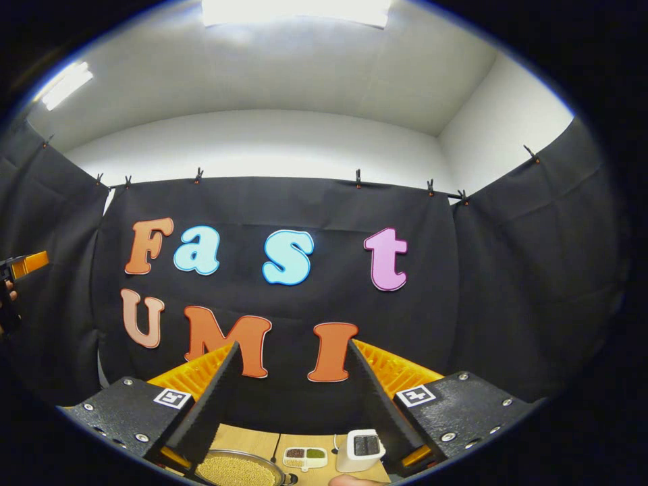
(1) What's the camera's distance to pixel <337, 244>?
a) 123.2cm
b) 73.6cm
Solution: b
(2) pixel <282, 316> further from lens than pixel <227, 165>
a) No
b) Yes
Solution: a
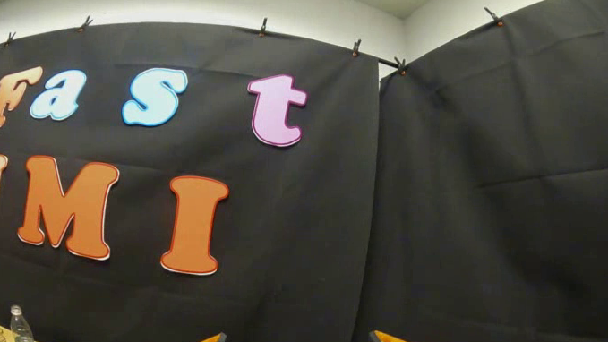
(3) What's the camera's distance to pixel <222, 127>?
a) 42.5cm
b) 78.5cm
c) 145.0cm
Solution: b
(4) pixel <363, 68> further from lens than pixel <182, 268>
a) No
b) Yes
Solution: b
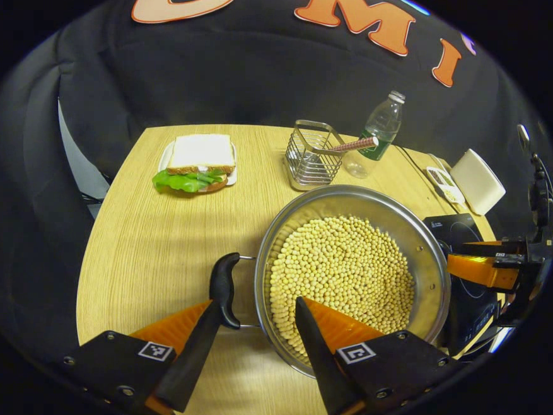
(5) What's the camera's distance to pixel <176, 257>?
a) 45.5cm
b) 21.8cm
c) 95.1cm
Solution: b
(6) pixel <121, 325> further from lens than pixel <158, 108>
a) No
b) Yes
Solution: a
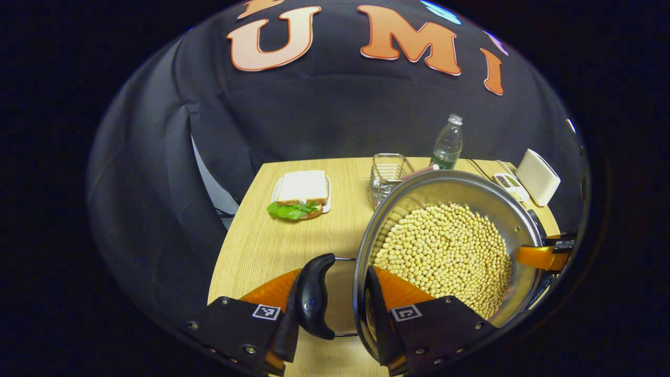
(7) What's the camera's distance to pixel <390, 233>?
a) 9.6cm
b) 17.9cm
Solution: b
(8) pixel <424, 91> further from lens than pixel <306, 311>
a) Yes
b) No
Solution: a
